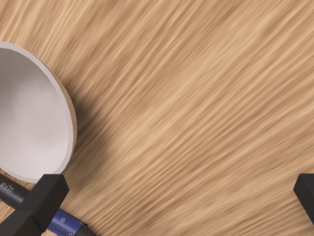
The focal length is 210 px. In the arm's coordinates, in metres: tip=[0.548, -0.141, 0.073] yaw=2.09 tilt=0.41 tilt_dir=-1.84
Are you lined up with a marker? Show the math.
Marker: at (60, 222)
Where the gripper would land: (194, 163)
Offset right in the picture ≈ -0.089 m
Offset up in the picture ≈ -0.049 m
Picture right, in the arm's axes = (cos(yaw), sin(yaw)) = (cos(2.09), sin(2.09)) = (-0.496, 0.868)
Picture up, in the arm's axes = (-sin(yaw), cos(yaw)) = (-0.868, -0.496)
Move = offset right × picture right + offset up × picture up = -0.089 × (-0.496, 0.868) + (-0.049) × (-0.868, -0.496) = (0.087, -0.053) m
Target = tip + move = (0.548, -0.141) + (0.087, -0.053) = (0.635, -0.194) m
Distance to move = √(0.087² + (-0.053)²) = 0.102 m
Lined up (within 0.02 m)? 0.102 ≥ 0.02, so no
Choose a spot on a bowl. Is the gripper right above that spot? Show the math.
Bowl: at (23, 112)
Where the gripper would land: (194, 163)
Offset right in the picture ≈ -0.112 m
Offset up in the picture ≈ 0.022 m
Picture right, in the arm's axes = (cos(yaw), sin(yaw)) = (cos(2.09), sin(2.09)) = (-0.496, 0.868)
Picture up, in the arm's axes = (-sin(yaw), cos(yaw)) = (-0.868, -0.496)
Move = offset right × picture right + offset up × picture up = -0.112 × (-0.496, 0.868) + 0.022 × (-0.868, -0.496) = (0.036, -0.108) m
Target = tip + move = (0.548, -0.141) + (0.036, -0.108) = (0.584, -0.249) m
Distance to move = √(0.036² + (-0.108)²) = 0.114 m
Lined up (within 0.02 m)? 0.114 ≥ 0.02, so no
